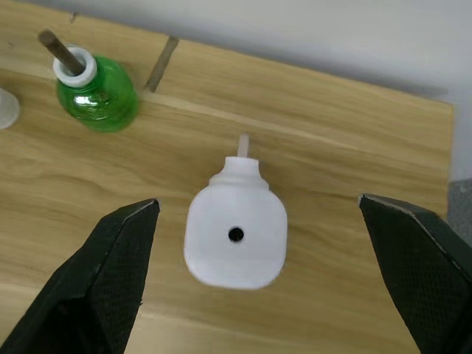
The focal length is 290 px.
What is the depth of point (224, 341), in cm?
17.6
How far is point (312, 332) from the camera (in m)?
0.18
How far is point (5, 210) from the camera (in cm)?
17.7
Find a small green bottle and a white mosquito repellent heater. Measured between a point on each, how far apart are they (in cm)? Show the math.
Small green bottle: at (99, 96), depth ≈ 16.0 cm
White mosquito repellent heater: at (234, 248), depth ≈ 14.2 cm
Gap in the image plane ≈ 11.1 cm
Depth gap = 16.0 - 14.2 = 1.8 cm
Distance = √(gap in the image plane² + depth gap²) = √(11.1² + 1.8²) = 11.2 cm
